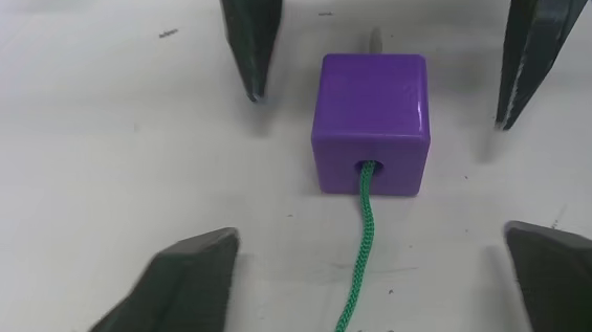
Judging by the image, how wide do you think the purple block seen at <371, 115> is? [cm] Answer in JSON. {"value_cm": 2.6}
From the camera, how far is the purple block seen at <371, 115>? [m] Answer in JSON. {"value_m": 0.096}
